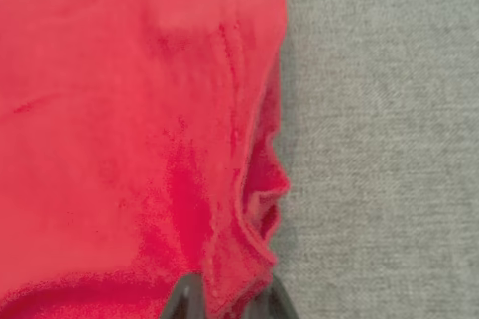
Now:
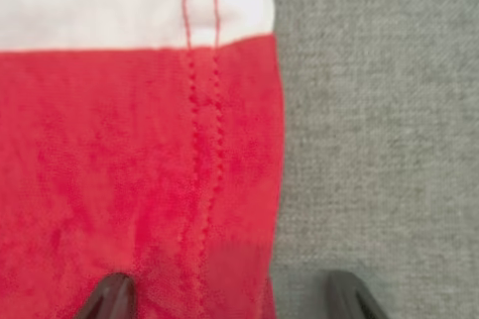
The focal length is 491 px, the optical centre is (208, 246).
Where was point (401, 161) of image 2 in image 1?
[353, 14]
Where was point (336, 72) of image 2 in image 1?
out of view
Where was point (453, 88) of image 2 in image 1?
out of view
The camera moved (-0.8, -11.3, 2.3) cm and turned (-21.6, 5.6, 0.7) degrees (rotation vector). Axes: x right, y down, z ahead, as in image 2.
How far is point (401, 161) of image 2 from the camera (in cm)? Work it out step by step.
Match in image 1: (353, 14)
Lens distortion: small
Without the rotation = (353, 14) rotated by (21.6, -5.6, -0.7) degrees = (334, -268)
Shift in y = -268 - 161 = -429 px
Pixels from centre = -268 - 246 = -514 px
Depth = (focal length * move down - pixels from centre * move ahead) / shift = (491 * (-11.3) - (-514) * 2.3) / (-429) = (-5548.3 - (-1182.2)) / (-429) = -4366.1 / (-429) = 10.2 cm
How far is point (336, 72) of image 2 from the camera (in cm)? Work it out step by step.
Match in image 1: out of view, so can't triangulate
Estimated depth: about 10.3 cm
